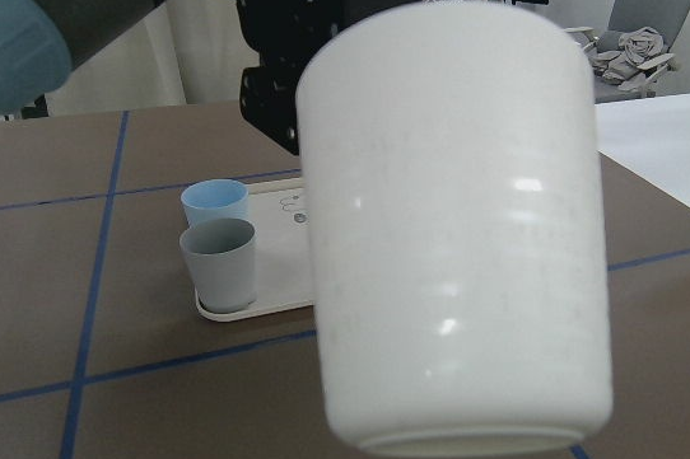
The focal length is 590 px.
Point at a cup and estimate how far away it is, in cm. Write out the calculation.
Pixel: (218, 247)
Edges: (217, 219), (217, 312)
Size in pixels = 312 - 219 = 93 px
True size ≈ 10.1 cm
Distance from the camera = focal length × true size / size in pixels = 590 × 10.1 / 93 = 64.1 cm
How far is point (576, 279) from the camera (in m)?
0.134
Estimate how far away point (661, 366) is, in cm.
57.2
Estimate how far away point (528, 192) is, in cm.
13.2
